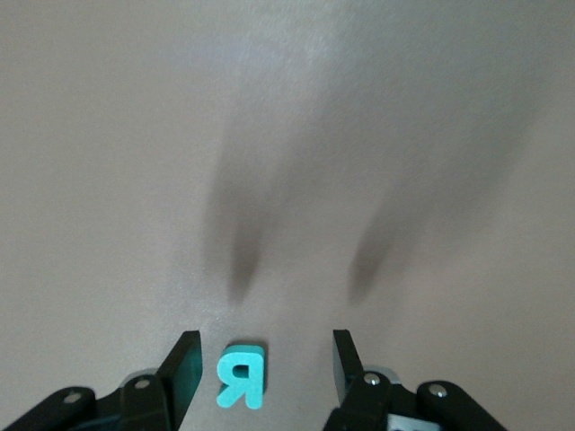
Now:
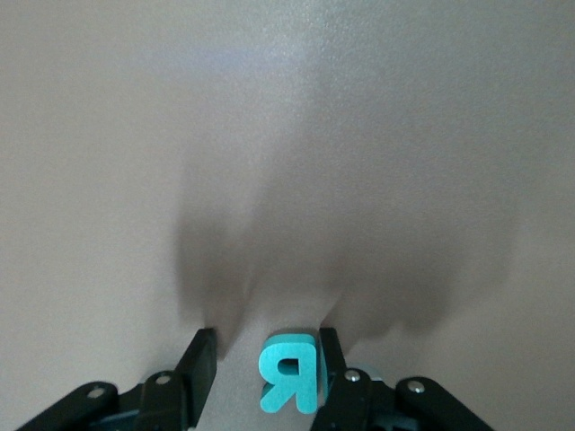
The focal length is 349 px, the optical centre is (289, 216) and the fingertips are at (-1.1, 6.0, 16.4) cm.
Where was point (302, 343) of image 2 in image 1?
[252, 353]
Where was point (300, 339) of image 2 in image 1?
[251, 350]
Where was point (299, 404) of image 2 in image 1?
[248, 401]
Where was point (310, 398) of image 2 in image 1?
[257, 396]
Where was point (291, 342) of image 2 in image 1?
[244, 352]
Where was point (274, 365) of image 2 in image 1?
[230, 369]
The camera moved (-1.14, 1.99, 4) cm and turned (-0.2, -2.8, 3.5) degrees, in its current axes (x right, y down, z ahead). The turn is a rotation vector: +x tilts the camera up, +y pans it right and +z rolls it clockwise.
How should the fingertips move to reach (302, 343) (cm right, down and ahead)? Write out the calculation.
Match in image 1: (252, 353)
Lens distortion: small
Without the rotation = (252, 353) rotated by (0.2, 2.8, -3.5) degrees = (278, 353)
Disparity in x = 278 - 302 = -24 px
Pixels from centre = 278 - 289 = -11 px
Depth = (focal length × move right - pixels from centre × move ahead) / disparity = (349 × (-1.14) - (-11) × 4) / (-24) = (-397.86 - (-44)) / (-24) = -353.86 / (-24) = 14.7 cm
Right of the camera = (x - centre x) × depth / focal length = (302 - 289) × 14.7 / 349 = 0.5 cm
Down from the camera = (y - centre y) × depth / focal length = (343 - 216) × 14.7 / 349 = 5.3 cm
Offset = (right, down, depth) - fingertips = (0.5, 5.3, 14.7) - (-1.1, 6.0, 16.4) = (1.6, -0.7, -1.7) cm
If I closed now, would that point be between the fingertips? yes
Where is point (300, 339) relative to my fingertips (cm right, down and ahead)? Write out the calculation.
Match in image 1: (251, 350)
Lens distortion: small
Without the rotation = (251, 350) rotated by (0.2, 2.8, -3.5) degrees = (276, 350)
Disparity in x = 276 - 300 = -24 px
Pixels from centre = 276 - 289 = -13 px
Depth = (focal length × move right - pixels from centre × move ahead) / disparity = (349 × (-1.14) - (-13) × 4) / (-24) = (-397.86 - (-52)) / (-24) = -345.86 / (-24) = 14.4 cm
Right of the camera = (x - centre x) × depth / focal length = (300 - 289) × 14.4 / 349 = 0.5 cm
Down from the camera = (y - centre y) × depth / focal length = (339 - 216) × 14.4 / 349 = 5.1 cm
Offset = (right, down, depth) - fingertips = (0.5, 5.1, 14.4) - (-1.1, 6.0, 16.4) = (1.6, -0.9, -2.0) cm
If I closed now, would that point be between the fingertips? maybe
